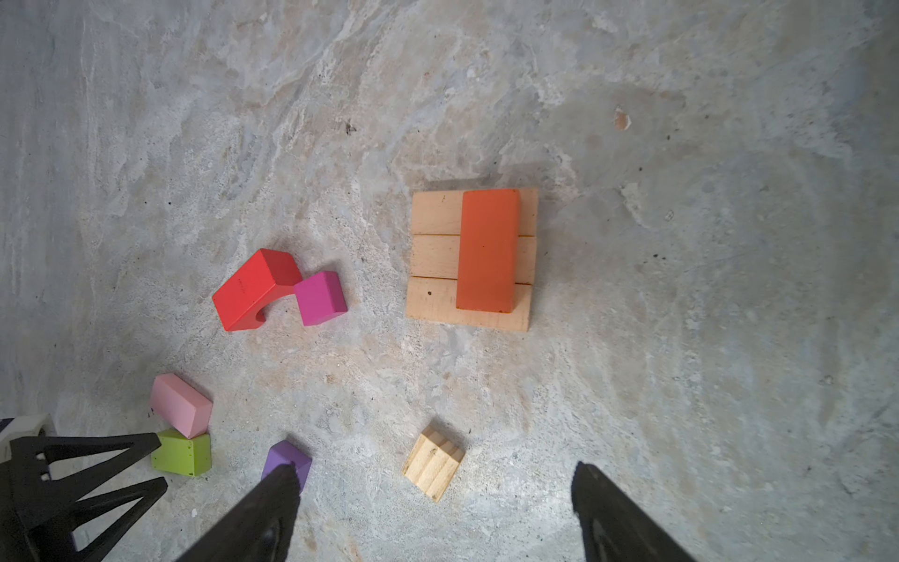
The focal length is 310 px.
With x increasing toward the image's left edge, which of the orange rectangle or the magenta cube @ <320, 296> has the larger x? the magenta cube
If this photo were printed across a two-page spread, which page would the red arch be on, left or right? left
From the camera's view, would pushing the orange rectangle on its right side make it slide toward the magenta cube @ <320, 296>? yes
